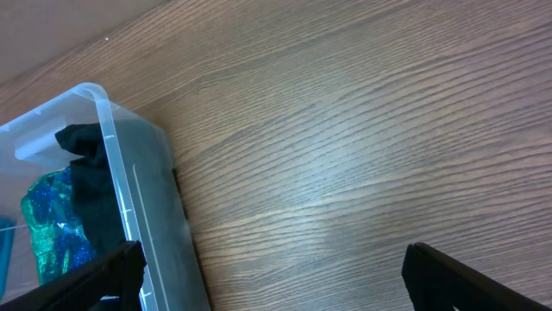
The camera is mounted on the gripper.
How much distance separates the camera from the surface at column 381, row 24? 0.366 metres
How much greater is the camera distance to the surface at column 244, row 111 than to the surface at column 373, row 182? 0.056 metres
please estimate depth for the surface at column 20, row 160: 0.381 metres
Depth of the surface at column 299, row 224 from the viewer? 0.360 metres
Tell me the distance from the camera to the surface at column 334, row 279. 0.341 metres
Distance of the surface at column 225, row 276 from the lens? 0.377 metres
